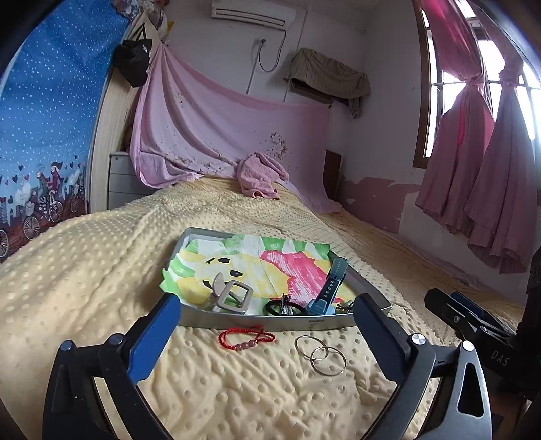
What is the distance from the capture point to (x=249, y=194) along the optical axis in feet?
3.76

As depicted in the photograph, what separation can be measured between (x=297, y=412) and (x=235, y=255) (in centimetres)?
31.5

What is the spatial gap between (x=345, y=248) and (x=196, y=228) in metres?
0.48

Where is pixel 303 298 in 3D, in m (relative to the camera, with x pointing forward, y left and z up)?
(0.332, -0.060, -0.103)

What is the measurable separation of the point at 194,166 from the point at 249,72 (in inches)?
42.25

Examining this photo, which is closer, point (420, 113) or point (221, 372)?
point (221, 372)

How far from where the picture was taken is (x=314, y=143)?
1.73 metres

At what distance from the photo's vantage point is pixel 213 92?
139.4 cm

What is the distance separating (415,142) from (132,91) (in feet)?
6.60

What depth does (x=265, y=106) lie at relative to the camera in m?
1.56

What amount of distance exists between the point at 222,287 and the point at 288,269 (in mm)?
205

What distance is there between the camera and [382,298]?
32.5 cm

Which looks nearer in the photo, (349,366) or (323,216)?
(349,366)

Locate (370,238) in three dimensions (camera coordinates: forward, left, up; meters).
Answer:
(1.085, -0.584, -0.012)

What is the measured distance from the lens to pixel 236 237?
17.46 inches

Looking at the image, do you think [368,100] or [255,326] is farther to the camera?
[368,100]

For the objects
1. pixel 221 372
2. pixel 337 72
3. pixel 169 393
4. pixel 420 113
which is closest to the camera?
pixel 169 393

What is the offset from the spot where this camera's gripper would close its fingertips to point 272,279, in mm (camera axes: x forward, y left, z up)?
(238, -10, -43)

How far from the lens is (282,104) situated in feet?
5.20

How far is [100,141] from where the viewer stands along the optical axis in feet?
2.88

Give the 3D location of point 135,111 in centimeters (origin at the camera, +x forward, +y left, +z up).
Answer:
(109.4, 96.8, 90.8)

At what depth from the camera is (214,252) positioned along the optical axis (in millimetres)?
402

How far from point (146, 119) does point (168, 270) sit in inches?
56.75

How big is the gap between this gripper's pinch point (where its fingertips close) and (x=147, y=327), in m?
0.08

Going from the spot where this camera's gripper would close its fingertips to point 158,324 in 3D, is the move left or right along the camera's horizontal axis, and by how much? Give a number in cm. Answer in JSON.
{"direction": "left", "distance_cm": 4.9}

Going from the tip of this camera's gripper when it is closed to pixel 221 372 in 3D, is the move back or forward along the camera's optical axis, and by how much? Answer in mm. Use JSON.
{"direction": "forward", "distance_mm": 34}

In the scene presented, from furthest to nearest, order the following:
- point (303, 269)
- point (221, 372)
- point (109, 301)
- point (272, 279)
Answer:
point (303, 269)
point (272, 279)
point (109, 301)
point (221, 372)
